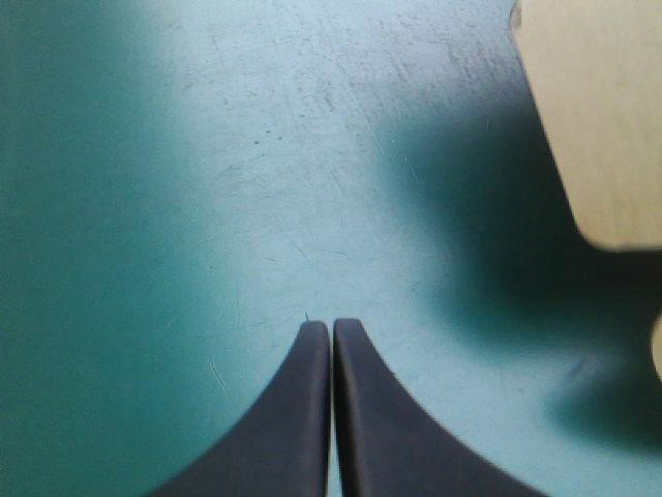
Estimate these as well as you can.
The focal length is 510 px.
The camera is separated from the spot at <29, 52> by 40 cm.
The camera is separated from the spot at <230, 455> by 7 cm.
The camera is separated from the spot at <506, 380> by 26 cm.
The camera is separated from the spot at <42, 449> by 23 cm.
